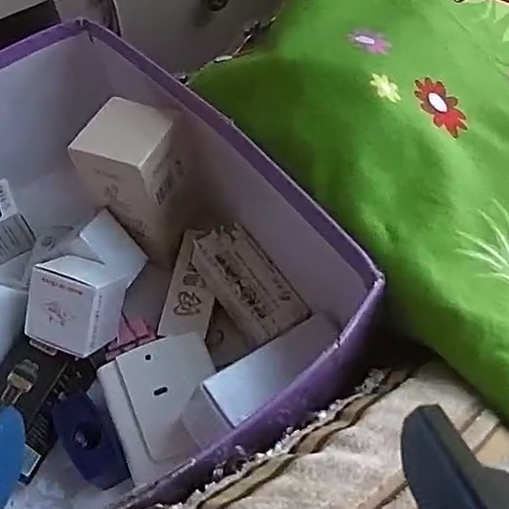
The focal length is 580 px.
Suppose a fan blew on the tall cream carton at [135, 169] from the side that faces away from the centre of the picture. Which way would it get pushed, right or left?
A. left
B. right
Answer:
B
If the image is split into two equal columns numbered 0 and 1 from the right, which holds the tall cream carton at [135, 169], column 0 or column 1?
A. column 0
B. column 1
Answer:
B
